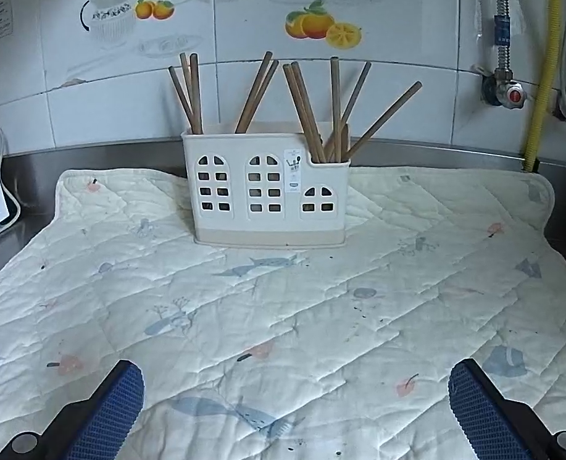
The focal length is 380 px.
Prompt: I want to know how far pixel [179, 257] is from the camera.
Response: 17.8 in

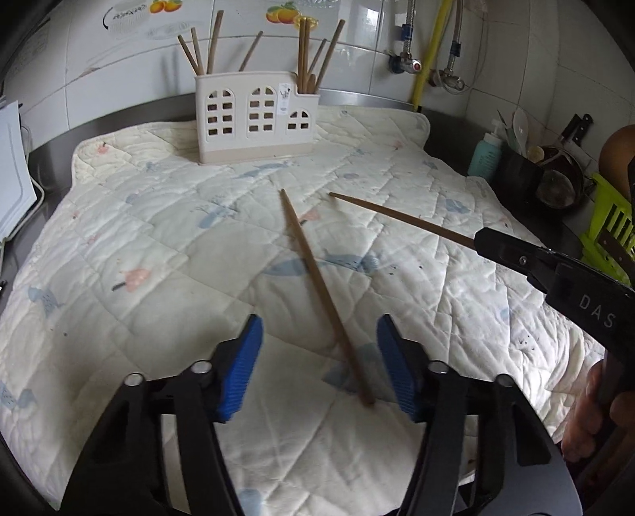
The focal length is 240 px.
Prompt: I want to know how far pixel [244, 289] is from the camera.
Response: 6.6 in

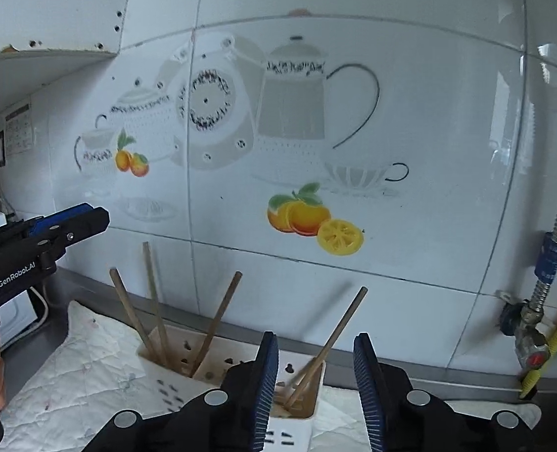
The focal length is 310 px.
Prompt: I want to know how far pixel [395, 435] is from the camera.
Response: 2.4 in

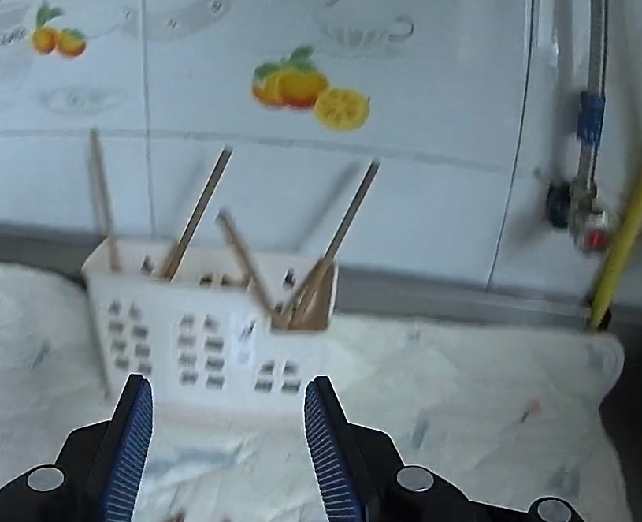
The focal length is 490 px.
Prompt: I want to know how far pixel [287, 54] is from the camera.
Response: 14.8 in

